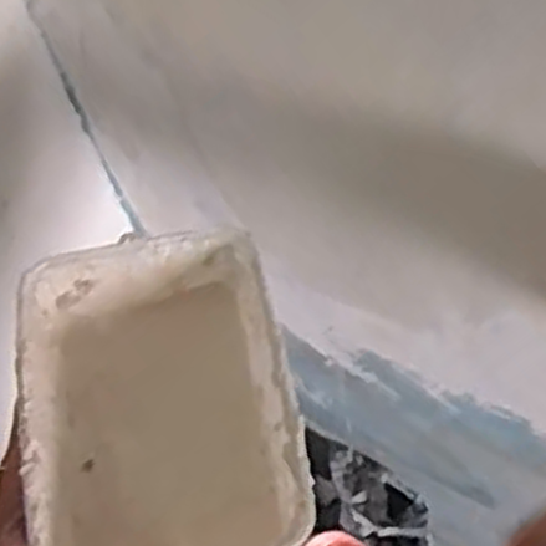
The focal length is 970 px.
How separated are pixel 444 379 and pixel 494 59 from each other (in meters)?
0.386

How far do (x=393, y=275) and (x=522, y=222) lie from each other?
143 mm

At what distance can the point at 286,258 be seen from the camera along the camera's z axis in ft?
2.341

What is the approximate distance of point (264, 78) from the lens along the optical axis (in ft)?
1.821

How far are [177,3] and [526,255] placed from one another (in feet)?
0.796

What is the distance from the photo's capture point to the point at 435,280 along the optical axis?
62.0 cm

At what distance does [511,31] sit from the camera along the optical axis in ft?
1.296

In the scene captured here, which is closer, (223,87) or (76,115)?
(223,87)

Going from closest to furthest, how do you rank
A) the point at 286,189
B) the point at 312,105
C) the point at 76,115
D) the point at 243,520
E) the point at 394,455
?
1. the point at 243,520
2. the point at 312,105
3. the point at 286,189
4. the point at 76,115
5. the point at 394,455

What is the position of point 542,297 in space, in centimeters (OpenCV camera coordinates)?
(16.0, 1.5, 57.5)

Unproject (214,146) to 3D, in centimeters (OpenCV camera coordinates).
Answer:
(-4.0, -8.6, 65.9)

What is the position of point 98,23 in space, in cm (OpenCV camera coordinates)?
(-11.0, -15.7, 61.1)

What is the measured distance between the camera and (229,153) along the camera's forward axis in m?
0.656

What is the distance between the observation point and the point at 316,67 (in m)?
0.516

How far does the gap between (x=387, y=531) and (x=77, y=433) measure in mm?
598

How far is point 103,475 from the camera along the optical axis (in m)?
0.479

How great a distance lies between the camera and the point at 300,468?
432 mm

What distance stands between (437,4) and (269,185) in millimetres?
269

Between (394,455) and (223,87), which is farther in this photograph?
(394,455)

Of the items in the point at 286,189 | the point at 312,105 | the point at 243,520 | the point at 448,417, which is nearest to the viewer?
the point at 243,520

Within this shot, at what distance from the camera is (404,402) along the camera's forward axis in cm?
84.5

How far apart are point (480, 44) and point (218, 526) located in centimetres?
24.8

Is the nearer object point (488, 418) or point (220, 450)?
point (220, 450)
